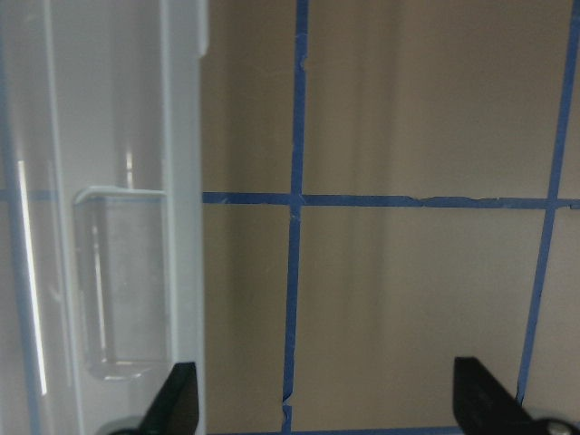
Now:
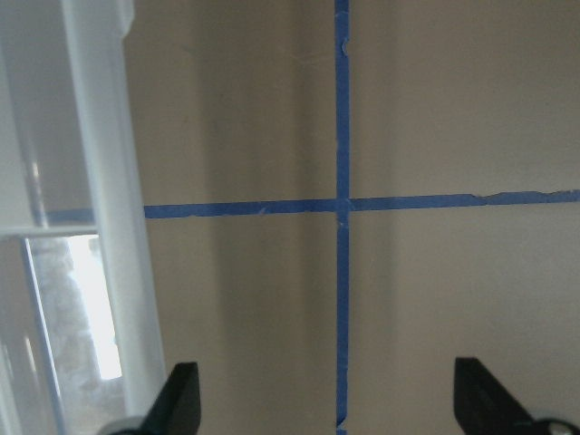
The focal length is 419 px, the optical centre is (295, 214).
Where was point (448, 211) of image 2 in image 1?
[388, 210]
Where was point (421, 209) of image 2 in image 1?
[365, 207]
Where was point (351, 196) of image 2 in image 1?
[303, 192]
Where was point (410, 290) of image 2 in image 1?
[353, 279]
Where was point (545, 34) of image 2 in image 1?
[474, 62]
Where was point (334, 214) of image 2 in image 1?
[288, 207]
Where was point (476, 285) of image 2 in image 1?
[412, 277]
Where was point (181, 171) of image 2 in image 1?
[155, 162]
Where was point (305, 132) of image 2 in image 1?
[265, 134]
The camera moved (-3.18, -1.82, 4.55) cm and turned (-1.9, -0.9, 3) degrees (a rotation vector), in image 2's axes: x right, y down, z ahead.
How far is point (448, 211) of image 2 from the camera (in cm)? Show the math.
Same point in image 1: (388, 210)
Lens distortion: small
Corrected for the turn = (388, 210) rotated by (1.9, 0.9, -3) degrees = (394, 191)
Shift in x = 394 - 448 = -54 px
Pixels from centre = 394 - 295 = 99 px
Depth = (focal length × move right - pixels from centre × move ahead) / shift = (419 × (-3.18) - 99 × 4.55) / (-54) = (-1332.42 - 450.45) / (-54) = -1782.87 / (-54) = 33.0 cm
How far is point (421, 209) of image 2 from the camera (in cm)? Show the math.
Same point in image 1: (365, 207)
Lens distortion: small
Corrected for the turn = (365, 207) rotated by (1.9, 0.9, -3) degrees = (371, 189)
Shift in x = 371 - 421 = -50 px
Pixels from centre = 371 - 295 = 76 px
Depth = (focal length × move right - pixels from centre × move ahead) / shift = (419 × (-3.18) - 76 × 4.55) / (-50) = (-1332.42 - 345.8) / (-50) = -1678.22 / (-50) = 33.6 cm
